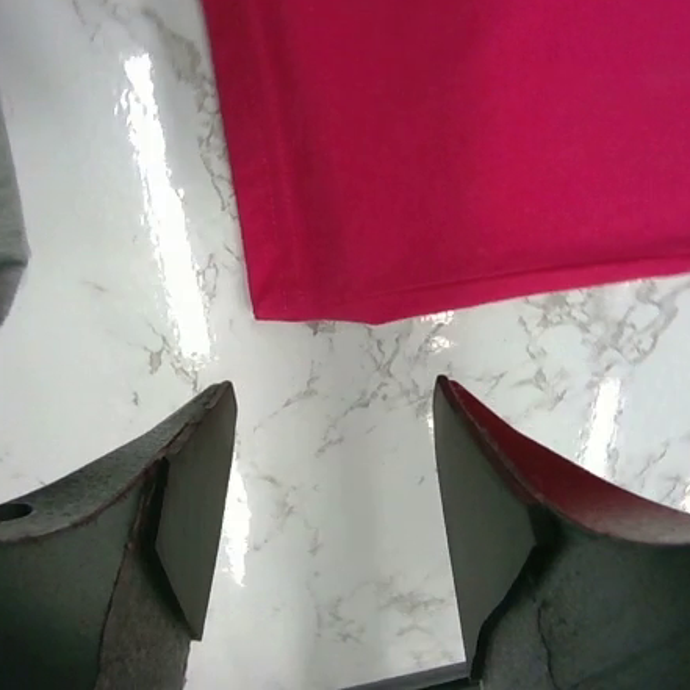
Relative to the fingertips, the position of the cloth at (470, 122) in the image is higher.
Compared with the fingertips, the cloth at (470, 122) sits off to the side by 5.2 cm to the right.
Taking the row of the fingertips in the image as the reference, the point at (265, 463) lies below it.
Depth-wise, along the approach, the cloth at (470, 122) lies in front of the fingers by 12.3 cm.
